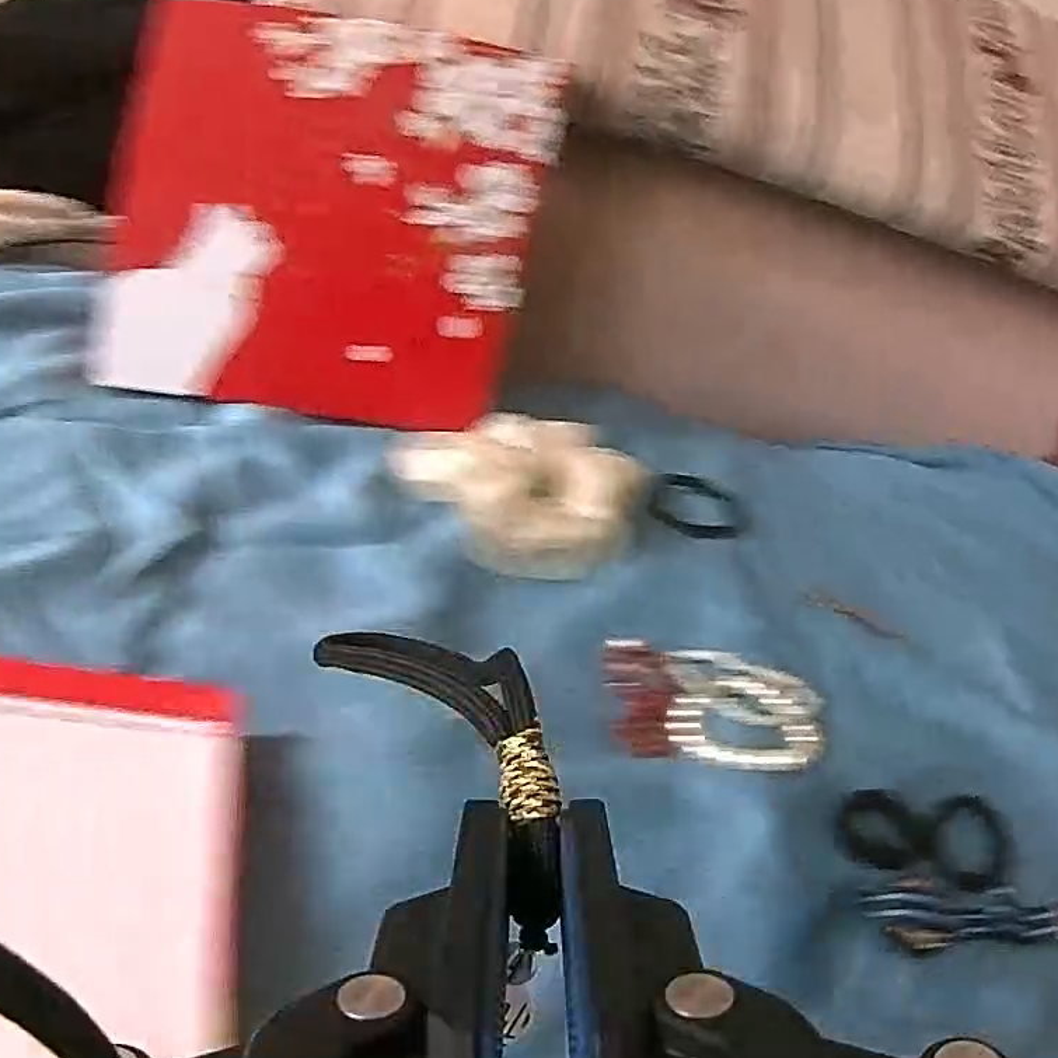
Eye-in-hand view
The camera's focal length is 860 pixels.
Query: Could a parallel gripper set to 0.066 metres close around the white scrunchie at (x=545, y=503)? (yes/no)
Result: No
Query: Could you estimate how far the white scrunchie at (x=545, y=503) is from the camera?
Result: ~0.445 metres
